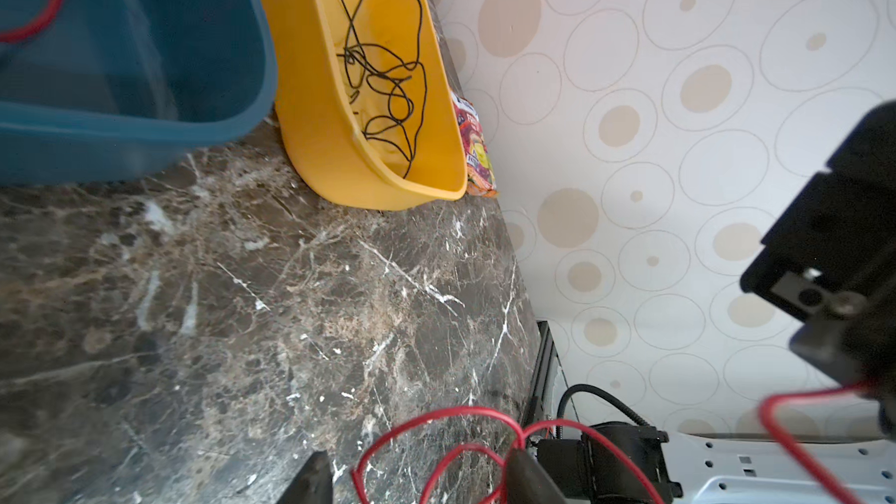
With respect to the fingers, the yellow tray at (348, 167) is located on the left.
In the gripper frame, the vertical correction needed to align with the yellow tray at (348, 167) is 2.1 in up.
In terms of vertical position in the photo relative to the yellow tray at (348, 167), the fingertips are further down.
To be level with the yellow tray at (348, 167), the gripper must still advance 5.3 in.
